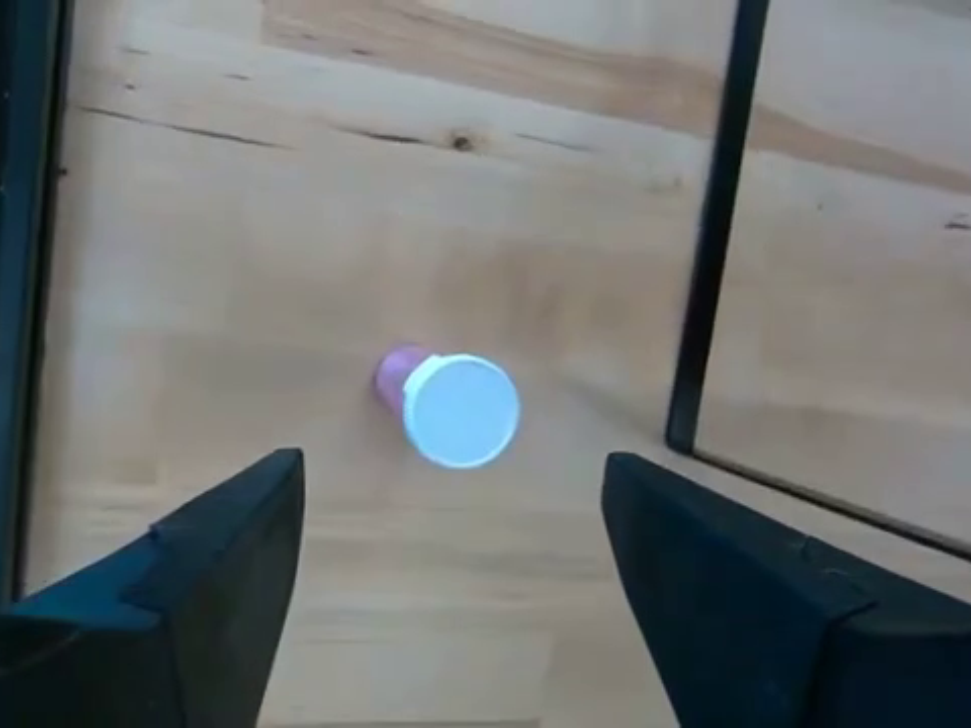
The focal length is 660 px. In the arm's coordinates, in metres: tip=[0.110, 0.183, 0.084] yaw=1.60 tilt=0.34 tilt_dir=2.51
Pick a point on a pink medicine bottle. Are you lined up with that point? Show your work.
Pink medicine bottle: at (452, 411)
Going straight down, the gripper lands at: (412, 437)
Error right in the image: about 0.009 m
Error up in the image: about 0.006 m
Image right, in the arm's axes = (cos(yaw), sin(yaw)) = (cos(1.60), sin(1.60)) = (-0.029, 1.000)
Image up, in the arm's axes = (-sin(yaw), cos(yaw)) = (-1.000, -0.029)
Move = error right * image right + error up * image up = 0.009 * (-0.029, 1.000) + 0.006 * (-1.000, -0.029) = (-0.006, 0.009) m
Goal = tip + move = (0.110, 0.183) + (-0.006, 0.009) = (0.104, 0.192) m
Distance to move = sqrt((-0.006)^2 + 0.009^2) = 0.011 m
Lined up (within 0.02 m)? 0.011 < 0.02, so yes
